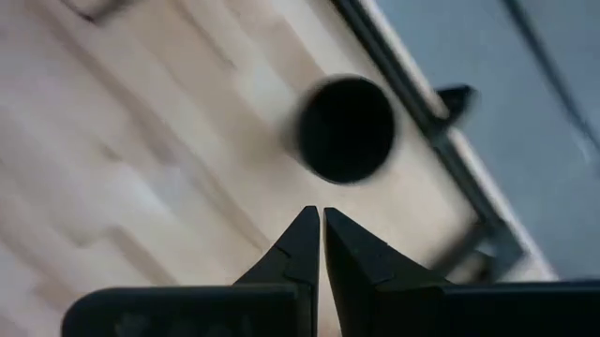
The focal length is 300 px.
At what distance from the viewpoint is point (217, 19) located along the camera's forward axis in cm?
30.7

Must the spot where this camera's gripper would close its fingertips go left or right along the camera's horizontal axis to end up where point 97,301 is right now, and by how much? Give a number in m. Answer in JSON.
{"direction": "left", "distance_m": 0.033}

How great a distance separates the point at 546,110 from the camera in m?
1.43

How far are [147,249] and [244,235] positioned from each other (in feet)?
0.32

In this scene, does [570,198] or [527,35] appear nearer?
[527,35]

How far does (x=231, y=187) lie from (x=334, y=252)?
0.811 feet

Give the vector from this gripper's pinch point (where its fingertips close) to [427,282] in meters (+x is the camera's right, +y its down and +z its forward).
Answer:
(0.015, 0.004, -0.049)

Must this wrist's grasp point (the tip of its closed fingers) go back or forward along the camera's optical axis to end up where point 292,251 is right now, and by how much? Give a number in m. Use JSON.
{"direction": "back", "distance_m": 0.038}

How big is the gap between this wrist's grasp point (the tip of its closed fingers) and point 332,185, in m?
0.24

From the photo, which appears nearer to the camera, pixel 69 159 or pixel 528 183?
pixel 69 159

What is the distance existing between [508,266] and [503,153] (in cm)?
125.0

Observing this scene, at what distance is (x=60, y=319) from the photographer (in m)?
0.30

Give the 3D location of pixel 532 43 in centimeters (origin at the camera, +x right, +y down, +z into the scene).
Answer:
(108.1, -56.9, 139.0)

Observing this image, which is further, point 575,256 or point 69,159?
point 575,256

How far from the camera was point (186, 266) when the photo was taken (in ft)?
1.05

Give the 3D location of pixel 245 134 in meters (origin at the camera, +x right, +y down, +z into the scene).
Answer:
(-0.056, -0.034, 0.322)

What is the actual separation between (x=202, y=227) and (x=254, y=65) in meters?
0.18

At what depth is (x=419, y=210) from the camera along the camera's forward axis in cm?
36.9

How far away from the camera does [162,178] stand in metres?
0.31

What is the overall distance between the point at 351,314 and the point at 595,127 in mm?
2046

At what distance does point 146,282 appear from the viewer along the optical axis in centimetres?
31.2

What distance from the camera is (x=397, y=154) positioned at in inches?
14.08

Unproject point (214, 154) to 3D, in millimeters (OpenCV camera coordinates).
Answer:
(-87, -13, 317)

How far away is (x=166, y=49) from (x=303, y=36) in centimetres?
14.0

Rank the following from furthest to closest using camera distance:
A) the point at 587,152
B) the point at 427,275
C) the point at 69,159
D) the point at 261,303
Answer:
the point at 587,152 → the point at 69,159 → the point at 427,275 → the point at 261,303

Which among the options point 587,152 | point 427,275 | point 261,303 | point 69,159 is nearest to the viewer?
point 261,303

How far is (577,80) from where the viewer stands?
4.771 feet
